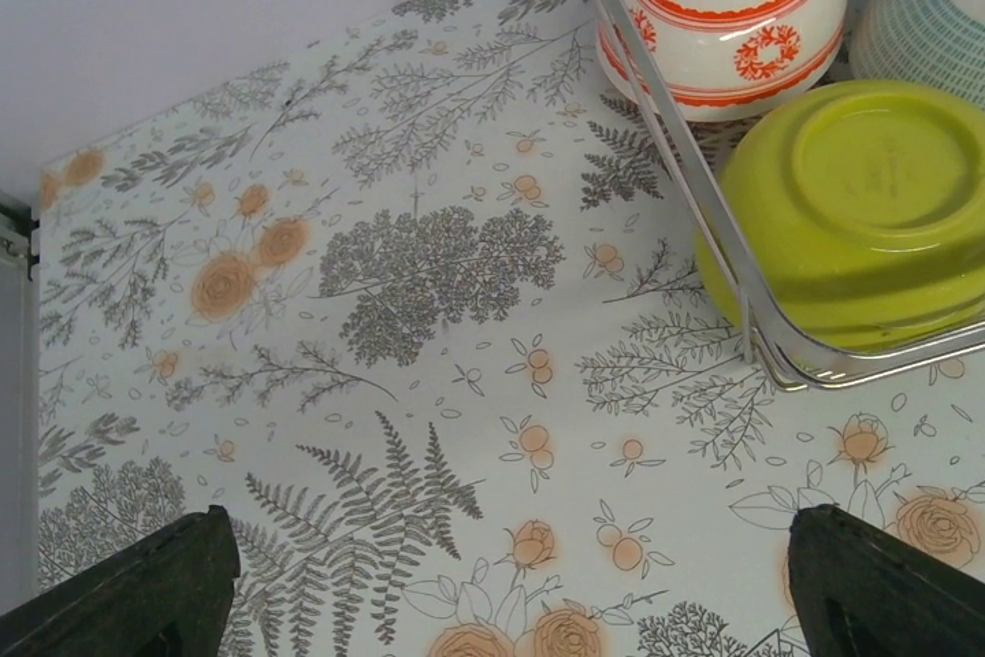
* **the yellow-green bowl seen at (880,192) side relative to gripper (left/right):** right
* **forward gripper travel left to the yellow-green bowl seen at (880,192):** 12 cm
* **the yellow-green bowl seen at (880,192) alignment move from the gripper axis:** 12 cm to the right and 3 cm up
